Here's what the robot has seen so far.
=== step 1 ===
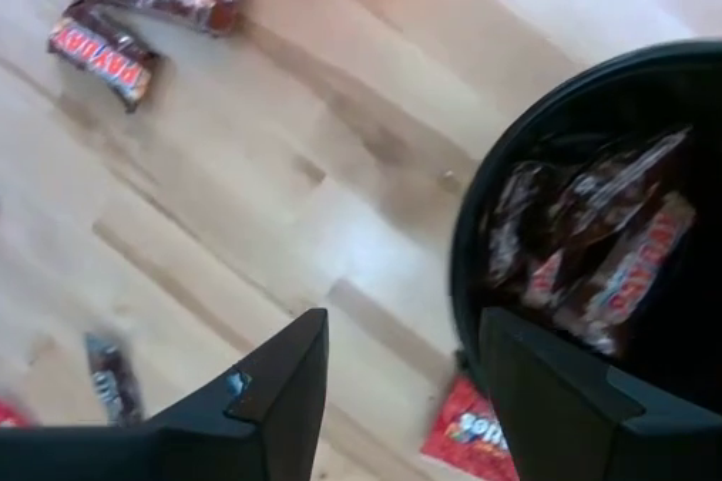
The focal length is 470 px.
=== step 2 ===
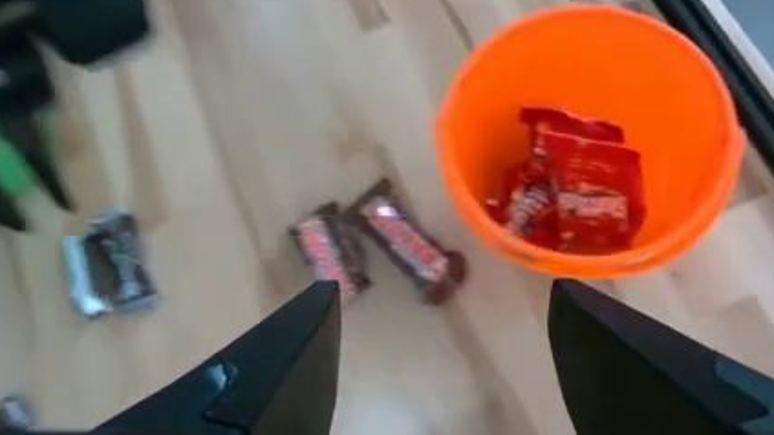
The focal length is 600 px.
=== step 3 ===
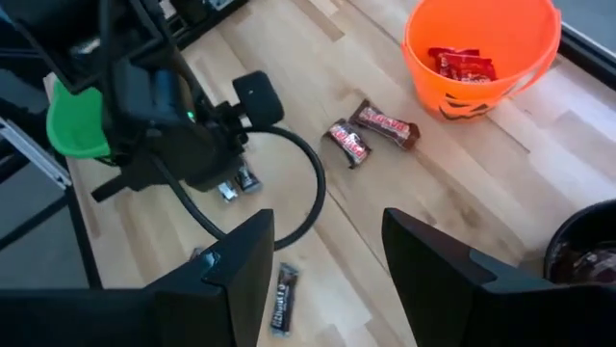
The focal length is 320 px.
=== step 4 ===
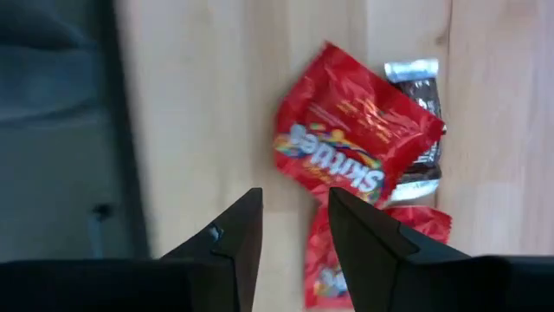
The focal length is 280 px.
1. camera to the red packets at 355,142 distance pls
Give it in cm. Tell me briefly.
15.2 cm.
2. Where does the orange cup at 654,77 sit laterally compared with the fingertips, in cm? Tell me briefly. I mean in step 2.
That's 13.0 cm to the right.
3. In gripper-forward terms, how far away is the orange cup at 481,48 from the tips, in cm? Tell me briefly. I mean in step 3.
About 35.9 cm.
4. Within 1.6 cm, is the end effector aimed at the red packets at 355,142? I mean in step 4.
No.
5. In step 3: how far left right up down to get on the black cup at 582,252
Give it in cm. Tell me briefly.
The move is 25.7 cm to the right and 12.3 cm down.
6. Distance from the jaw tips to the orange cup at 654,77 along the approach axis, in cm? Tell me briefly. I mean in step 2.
24.7 cm ahead.
